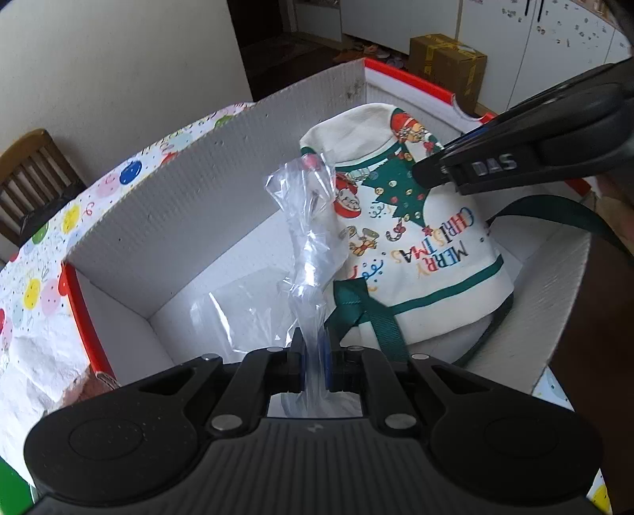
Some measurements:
distance camera to the white box located at [167, 206] - 17.7 centimeters
depth separation the surface at [560, 162] to the surface at [239, 297] - 14.8 centimeters
the surface at [519, 264] depth from viewpoint - 20.6 centimeters
point-to-point distance the surface at [519, 264]–the white box located at [167, 206] - 27.4 centimeters
which farther the surface at [478, 401] or the surface at [86, 195] - the surface at [86, 195]
the surface at [279, 212] camera range - 26.2 centimeters
